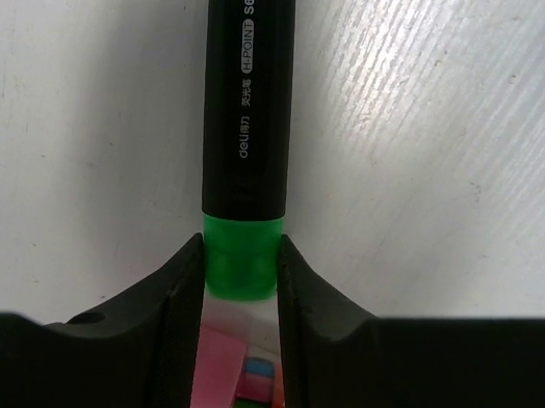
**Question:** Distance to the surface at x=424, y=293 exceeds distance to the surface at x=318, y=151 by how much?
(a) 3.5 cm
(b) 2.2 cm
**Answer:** b

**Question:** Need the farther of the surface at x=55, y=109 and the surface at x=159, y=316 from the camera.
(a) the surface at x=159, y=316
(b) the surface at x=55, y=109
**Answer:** b

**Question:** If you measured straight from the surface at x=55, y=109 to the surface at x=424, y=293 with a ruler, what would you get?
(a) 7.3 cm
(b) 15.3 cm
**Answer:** b

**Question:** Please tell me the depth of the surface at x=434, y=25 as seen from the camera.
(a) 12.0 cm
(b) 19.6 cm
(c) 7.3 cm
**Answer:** a

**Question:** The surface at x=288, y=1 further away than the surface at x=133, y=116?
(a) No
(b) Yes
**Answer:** a

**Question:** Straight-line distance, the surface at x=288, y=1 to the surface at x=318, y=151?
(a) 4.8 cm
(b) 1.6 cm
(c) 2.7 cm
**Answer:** a

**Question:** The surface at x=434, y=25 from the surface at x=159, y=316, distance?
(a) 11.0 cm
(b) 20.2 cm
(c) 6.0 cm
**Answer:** a

